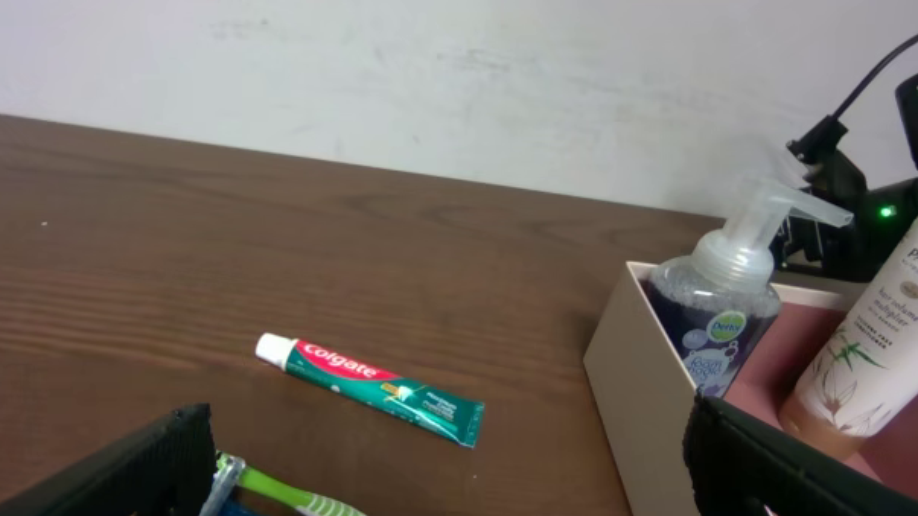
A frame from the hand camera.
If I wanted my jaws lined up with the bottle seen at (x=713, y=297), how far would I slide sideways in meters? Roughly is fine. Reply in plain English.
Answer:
0.16 m right or so.
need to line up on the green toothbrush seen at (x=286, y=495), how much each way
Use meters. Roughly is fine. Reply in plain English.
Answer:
It needs 0.07 m left and 0.14 m down.
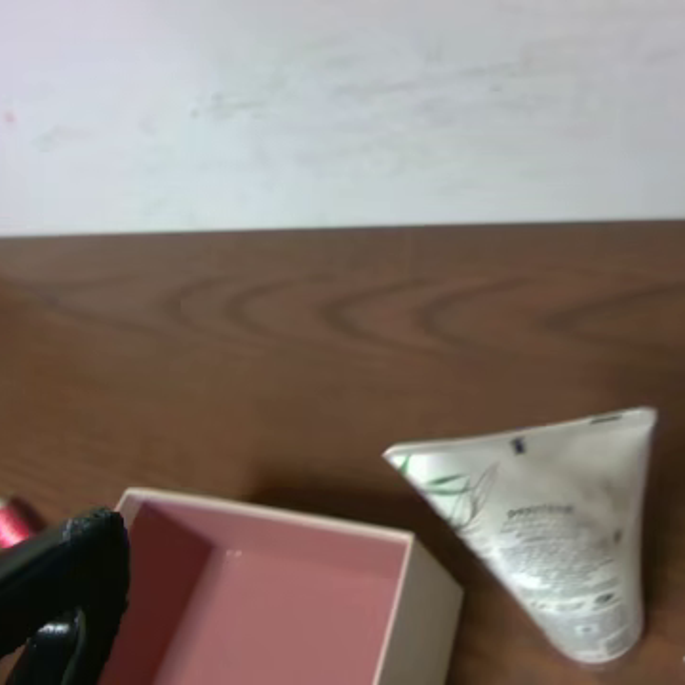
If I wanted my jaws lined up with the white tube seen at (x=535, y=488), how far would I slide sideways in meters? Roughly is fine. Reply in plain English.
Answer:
0.03 m right or so.
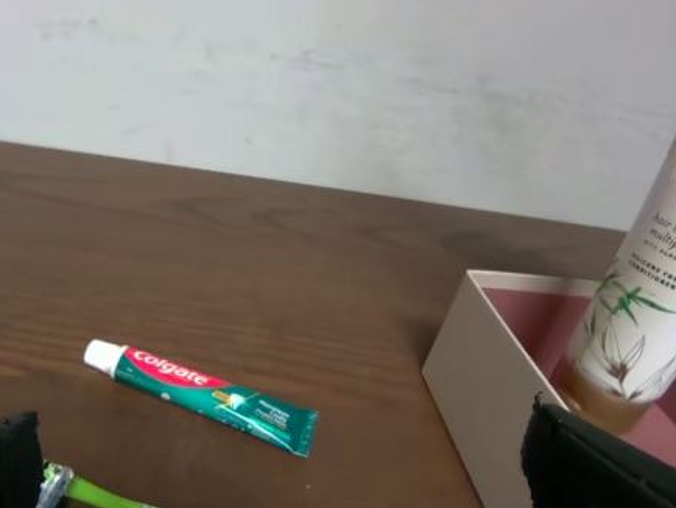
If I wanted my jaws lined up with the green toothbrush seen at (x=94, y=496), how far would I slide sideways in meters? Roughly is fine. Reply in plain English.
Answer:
0.09 m left or so.
